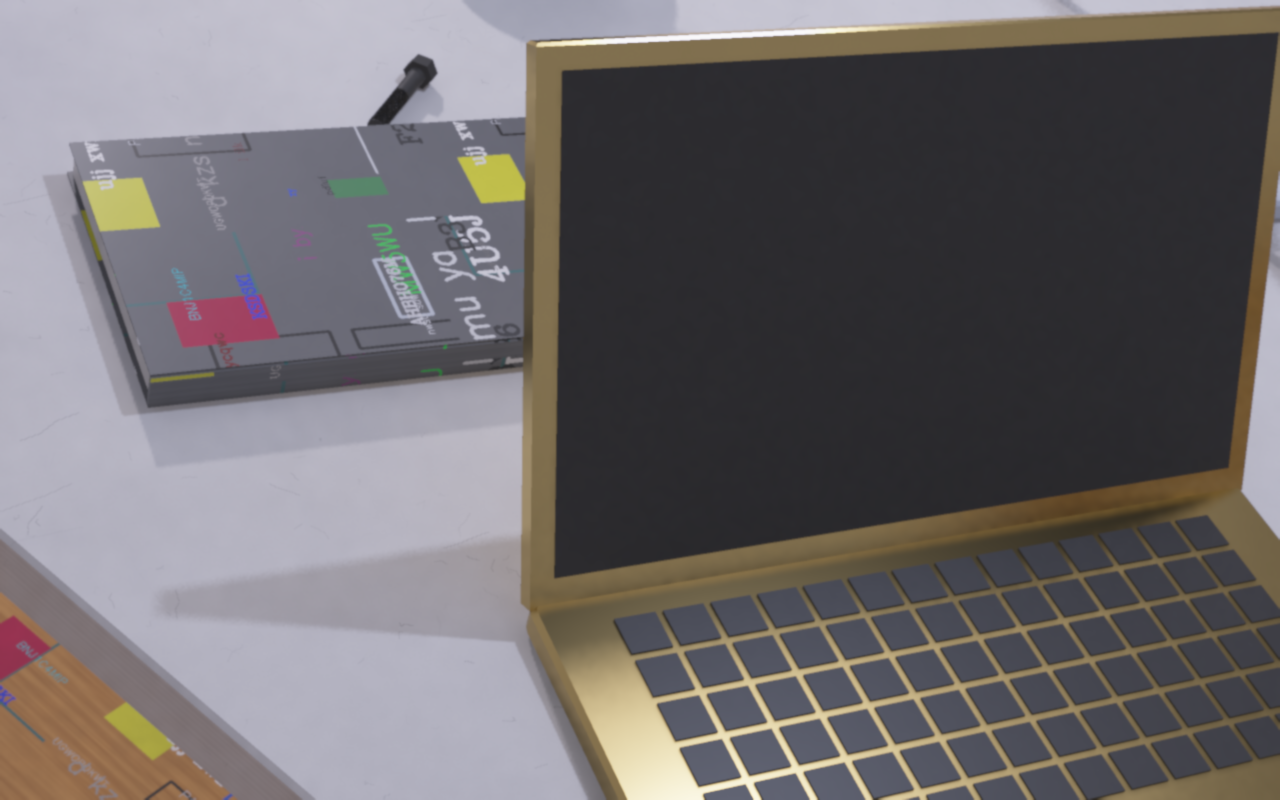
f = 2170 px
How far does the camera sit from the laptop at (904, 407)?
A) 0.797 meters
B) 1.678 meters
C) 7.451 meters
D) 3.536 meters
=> A) 0.797 meters
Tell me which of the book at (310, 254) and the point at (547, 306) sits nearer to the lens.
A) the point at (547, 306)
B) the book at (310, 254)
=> A) the point at (547, 306)
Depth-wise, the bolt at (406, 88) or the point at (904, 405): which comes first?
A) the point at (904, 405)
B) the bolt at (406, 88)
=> A) the point at (904, 405)
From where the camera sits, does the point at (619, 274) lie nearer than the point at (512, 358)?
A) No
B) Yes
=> B) Yes
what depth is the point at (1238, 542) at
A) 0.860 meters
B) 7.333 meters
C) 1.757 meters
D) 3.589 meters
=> A) 0.860 meters
